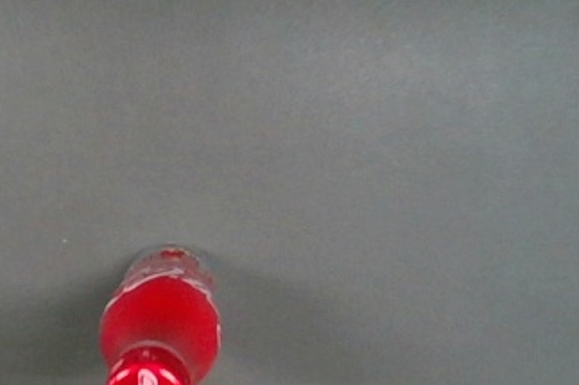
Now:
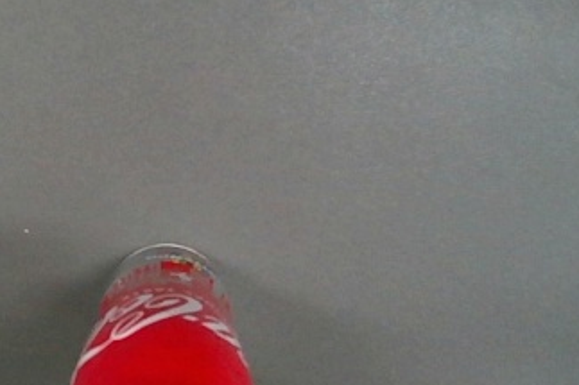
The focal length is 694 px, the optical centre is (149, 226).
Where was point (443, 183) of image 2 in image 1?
[367, 181]
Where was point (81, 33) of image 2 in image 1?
[93, 95]
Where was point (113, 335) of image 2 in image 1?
[126, 290]
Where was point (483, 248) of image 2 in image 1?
[402, 227]
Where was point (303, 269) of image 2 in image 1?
[270, 253]
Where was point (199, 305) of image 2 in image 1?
[183, 270]
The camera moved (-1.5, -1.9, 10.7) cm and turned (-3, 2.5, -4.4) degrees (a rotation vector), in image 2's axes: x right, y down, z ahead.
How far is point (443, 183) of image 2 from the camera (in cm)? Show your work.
Match in image 1: (367, 181)
Lens distortion: small
Corrected for the turn = (367, 181) rotated by (3, -2.5, 4.4) degrees = (339, 161)
Shift in x = 339 - 443 = -104 px
Pixels from centre = 339 - 149 = 190 px
Depth = (focal length · move right - pixels from centre · move ahead) / shift = (694 · (-1.5) - 190 · 10.7) / (-104) = (-1041 - 2033) / (-104) = -3074 / (-104) = 29.6 cm
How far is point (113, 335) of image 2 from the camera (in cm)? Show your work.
Match in image 1: (126, 290)
Lens distortion: small
Corrected for the turn = (126, 290) rotated by (3, -2.5, 4.4) degrees = (92, 251)
Shift in y = 251 - 335 = -84 px
Pixels from centre = 251 - 226 = 25 px
Depth = (focal length · move down - pixels from centre · move ahead) / shift = (694 · (-1.9) - 25 · 10.7) / (-84) = (-1318.6 - 267.5) / (-84) = -1586.1 / (-84) = 18.9 cm
